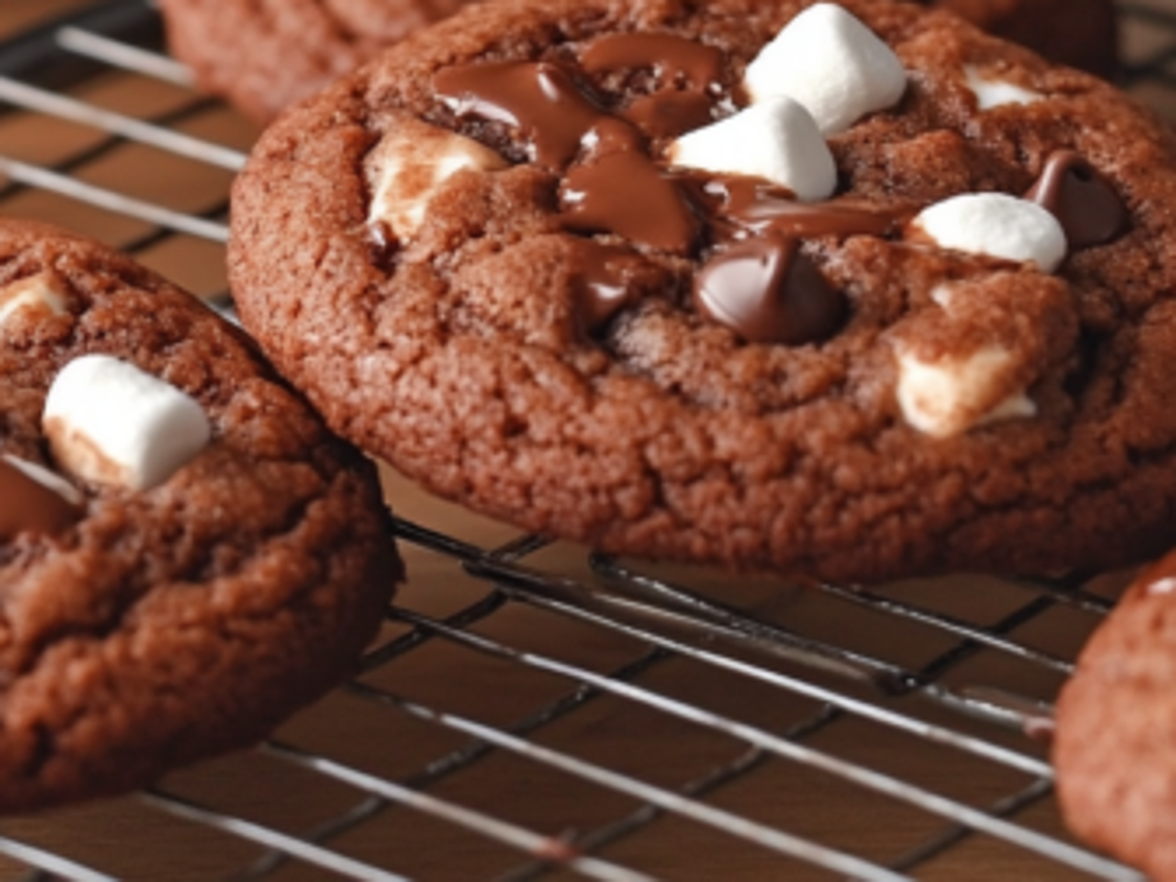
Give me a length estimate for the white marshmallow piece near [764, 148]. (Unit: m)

0.013 m

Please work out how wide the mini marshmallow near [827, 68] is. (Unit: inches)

0.5 in

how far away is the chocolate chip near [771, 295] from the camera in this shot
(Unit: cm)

34.0 cm

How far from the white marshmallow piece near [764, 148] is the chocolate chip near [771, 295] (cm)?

1.8 cm

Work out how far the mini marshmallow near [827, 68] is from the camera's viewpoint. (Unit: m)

0.365 m

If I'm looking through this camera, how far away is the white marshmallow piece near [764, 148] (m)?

0.355 m

